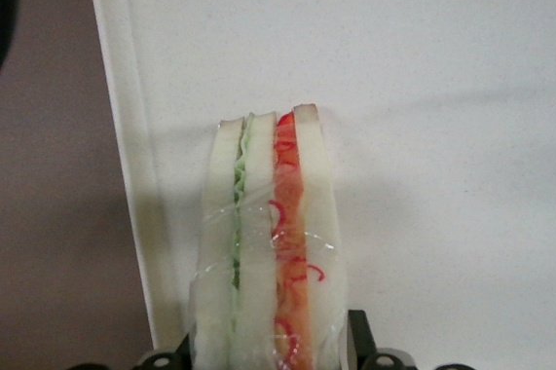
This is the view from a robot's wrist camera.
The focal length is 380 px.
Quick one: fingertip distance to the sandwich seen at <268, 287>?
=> 1.9 inches.
